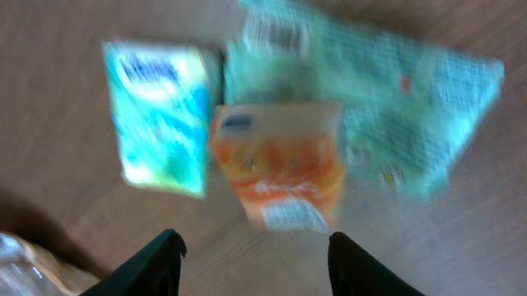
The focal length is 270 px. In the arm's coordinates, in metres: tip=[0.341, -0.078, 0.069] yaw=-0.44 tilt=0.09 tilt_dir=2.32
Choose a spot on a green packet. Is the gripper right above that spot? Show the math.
Green packet: pixel (416, 90)
Spot straight below the gripper: (265, 203)
Gap right in the picture: about 0.062 m
Gap up in the picture: about 0.048 m
Picture right, in the arm's axes = (cos(yaw), sin(yaw)) = (cos(-0.44), sin(-0.44)) = (0.905, -0.426)
Picture up, in the arm's axes = (-sin(yaw), cos(yaw)) = (0.426, 0.905)
Move = gap right * picture right + gap up * picture up = 0.062 * (0.905, -0.426) + 0.048 * (0.426, 0.905) = (0.077, 0.017) m
Target = tip + move = (0.341, -0.078) + (0.077, 0.017) = (0.418, -0.061) m
Length of the move = sqrt(0.077^2 + 0.017^2) = 0.079 m
Lined up (within 0.02 m)? 0.079 >= 0.02, so no
